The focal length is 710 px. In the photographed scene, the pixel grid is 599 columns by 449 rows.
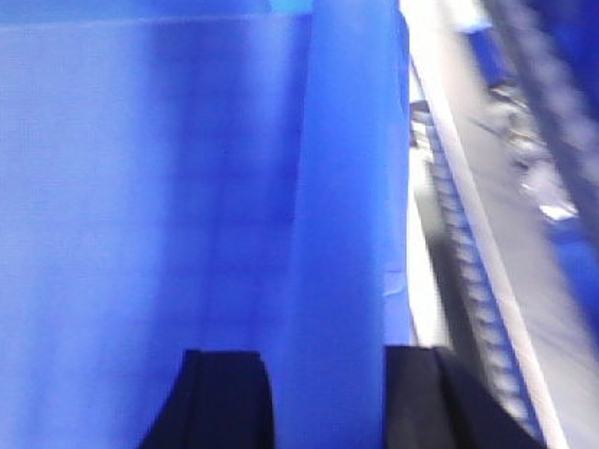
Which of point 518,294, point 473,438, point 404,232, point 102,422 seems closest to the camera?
point 473,438

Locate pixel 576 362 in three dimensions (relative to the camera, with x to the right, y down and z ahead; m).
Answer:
(0.143, 0.071, 0.373)

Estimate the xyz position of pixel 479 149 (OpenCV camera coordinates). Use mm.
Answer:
(117, -48, 460)

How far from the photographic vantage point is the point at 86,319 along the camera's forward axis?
0.954ft

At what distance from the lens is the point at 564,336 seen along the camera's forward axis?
382 mm

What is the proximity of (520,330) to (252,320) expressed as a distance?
0.167 m

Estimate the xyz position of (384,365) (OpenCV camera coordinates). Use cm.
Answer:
(1.2, 2.0, 10.0)

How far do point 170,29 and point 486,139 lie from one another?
0.762ft

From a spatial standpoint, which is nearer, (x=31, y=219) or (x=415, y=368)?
(x=415, y=368)

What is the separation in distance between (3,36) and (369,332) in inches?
12.48

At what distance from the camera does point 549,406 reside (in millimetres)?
355

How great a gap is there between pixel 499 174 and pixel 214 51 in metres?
0.218

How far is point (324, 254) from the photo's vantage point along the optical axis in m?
0.112

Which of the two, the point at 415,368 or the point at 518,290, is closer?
the point at 415,368

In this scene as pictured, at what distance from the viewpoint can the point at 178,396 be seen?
3.81 inches

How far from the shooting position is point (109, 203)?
314mm

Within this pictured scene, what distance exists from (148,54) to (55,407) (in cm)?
16.3

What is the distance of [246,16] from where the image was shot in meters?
0.319

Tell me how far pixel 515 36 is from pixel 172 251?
0.340 meters

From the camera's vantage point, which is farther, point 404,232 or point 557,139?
point 557,139

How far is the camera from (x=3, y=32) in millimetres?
356

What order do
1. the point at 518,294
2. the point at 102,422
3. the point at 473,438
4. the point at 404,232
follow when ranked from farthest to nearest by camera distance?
the point at 518,294 > the point at 102,422 > the point at 404,232 > the point at 473,438

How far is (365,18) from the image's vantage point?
13.4 cm
